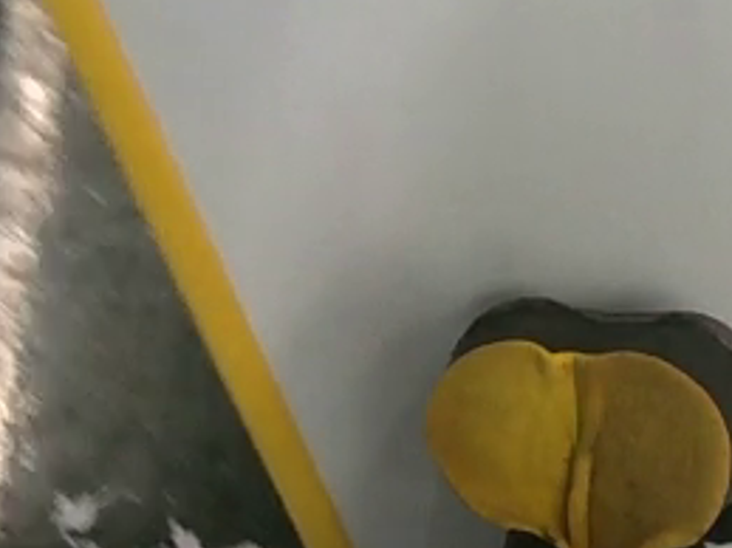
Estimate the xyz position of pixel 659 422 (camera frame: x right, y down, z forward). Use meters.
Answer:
(0.029, 0.014, 0.117)

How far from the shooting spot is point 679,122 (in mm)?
167

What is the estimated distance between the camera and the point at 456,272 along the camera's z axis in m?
0.176

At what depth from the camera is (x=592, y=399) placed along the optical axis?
0.120 m

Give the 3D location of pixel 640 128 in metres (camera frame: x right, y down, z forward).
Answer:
(0.038, -0.020, 0.168)

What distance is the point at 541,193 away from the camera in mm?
172

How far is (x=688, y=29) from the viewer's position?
16.4cm

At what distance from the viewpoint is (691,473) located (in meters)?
0.115

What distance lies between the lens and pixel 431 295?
0.582 feet

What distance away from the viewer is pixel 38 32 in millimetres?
193

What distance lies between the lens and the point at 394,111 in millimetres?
172

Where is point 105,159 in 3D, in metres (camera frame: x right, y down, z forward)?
(-0.037, -0.016, 0.195)
